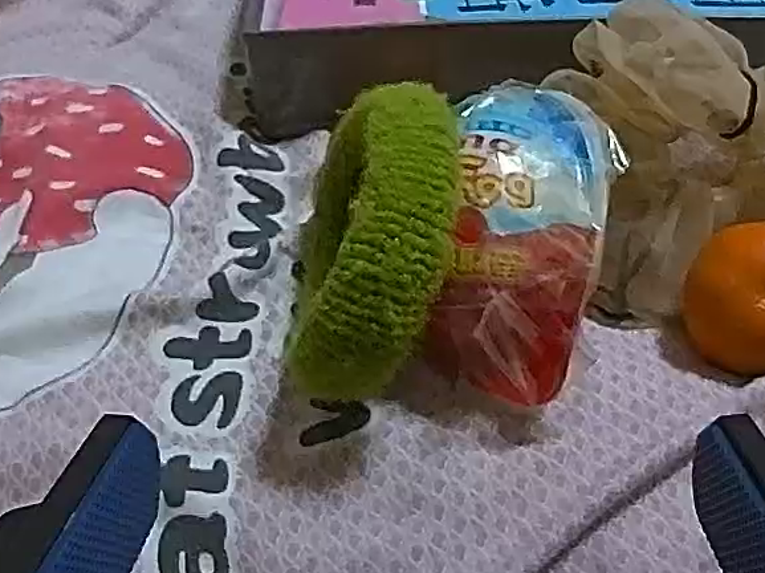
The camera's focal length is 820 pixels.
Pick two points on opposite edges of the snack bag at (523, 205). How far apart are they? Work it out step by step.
Physical span ~ 7.3 cm
Opposite edges: (482, 393), (549, 93)
Span in the image = sqrt((549 - 482)**2 + (393 - 93)**2) = 307 px
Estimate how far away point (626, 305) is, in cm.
21.3
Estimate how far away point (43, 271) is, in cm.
21.4
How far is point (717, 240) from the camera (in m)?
0.198
